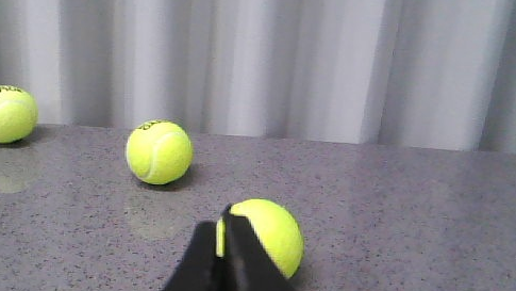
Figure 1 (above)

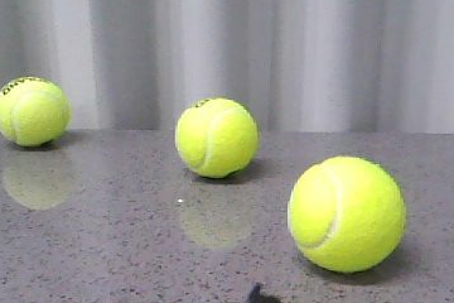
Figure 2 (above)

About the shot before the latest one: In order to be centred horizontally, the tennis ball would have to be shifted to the right.
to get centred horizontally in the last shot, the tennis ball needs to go left.
